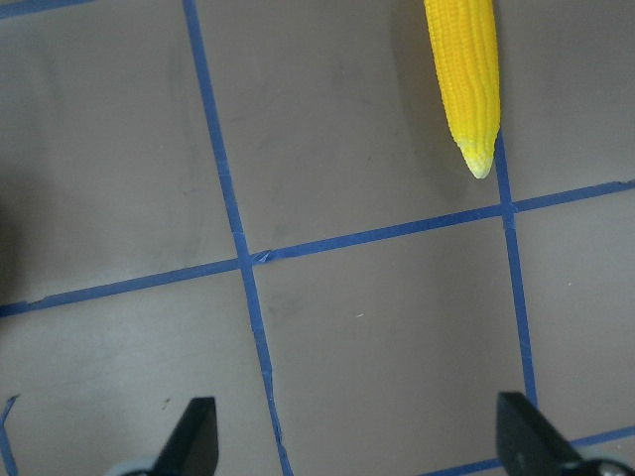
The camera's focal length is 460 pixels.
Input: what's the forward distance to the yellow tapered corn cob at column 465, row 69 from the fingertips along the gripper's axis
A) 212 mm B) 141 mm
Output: A
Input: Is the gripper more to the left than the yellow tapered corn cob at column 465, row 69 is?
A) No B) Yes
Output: B
